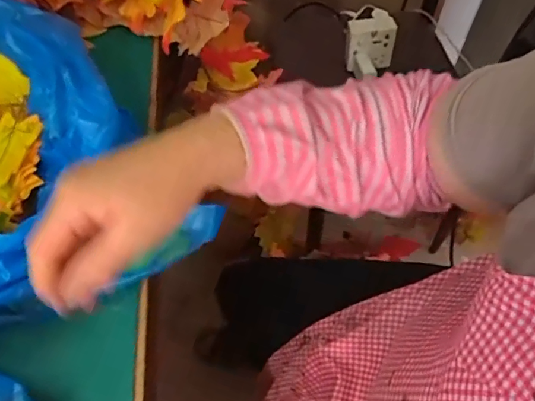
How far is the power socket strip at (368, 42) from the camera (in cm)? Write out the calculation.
Edges: (372, 6), (372, 76)
Actual size ≈ 13.3 cm
Size in pixels = 76 − 6 = 70 px
Focal length ≈ 470 px
Distance from the camera = focal length × actual size / size in pixels = 470 × 13.3 / 70 = 89.3 cm
